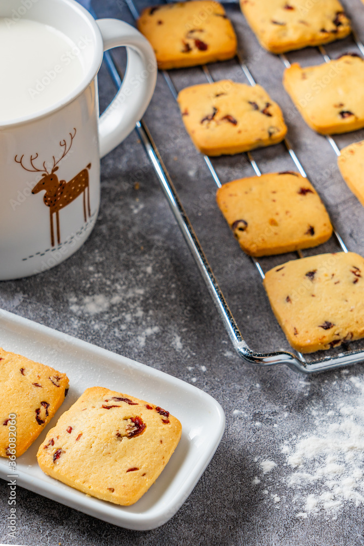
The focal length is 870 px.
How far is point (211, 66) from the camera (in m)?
0.488
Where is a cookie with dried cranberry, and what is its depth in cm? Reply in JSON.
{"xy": [109, 445], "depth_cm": 33.8}
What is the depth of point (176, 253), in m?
0.426
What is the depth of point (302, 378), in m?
0.389
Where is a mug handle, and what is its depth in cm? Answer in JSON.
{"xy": [130, 85], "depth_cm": 40.2}
